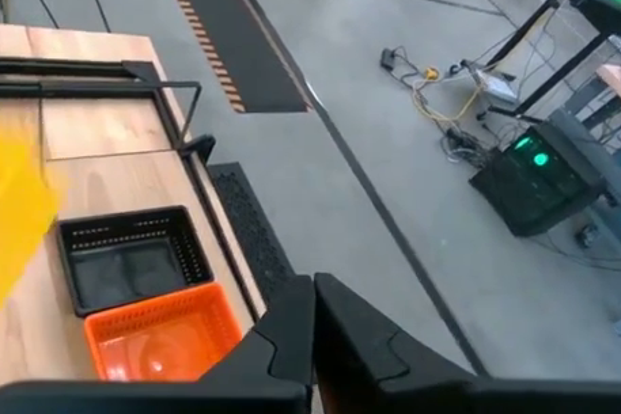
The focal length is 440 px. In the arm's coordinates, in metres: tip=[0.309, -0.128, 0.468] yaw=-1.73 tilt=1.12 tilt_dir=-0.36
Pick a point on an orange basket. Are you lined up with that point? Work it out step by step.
Orange basket: at (159, 338)
Going straight down, the gripper lands: below the picture
Offset right in the picture ≈ 0.014 m
Offset up in the picture ≈ 0.167 m
Picture right, in the arm's axes = (cos(yaw), sin(yaw)) = (cos(-1.73), sin(-1.73)) = (-0.159, -0.987)
Picture up, in the arm's axes = (-sin(yaw), cos(yaw)) = (0.987, -0.159)
Move = offset right × picture right + offset up × picture up = 0.014 × (-0.159, -0.987) + 0.167 × (0.987, -0.159) = (0.163, -0.040) m
Goal = tip + move = (0.309, -0.128) + (0.163, -0.040) = (0.472, -0.168) m
Length of the move = √(0.163² + (-0.040)²) = 0.168 m
Lined up (within 0.02 m)? 0.168 ≥ 0.02, so no
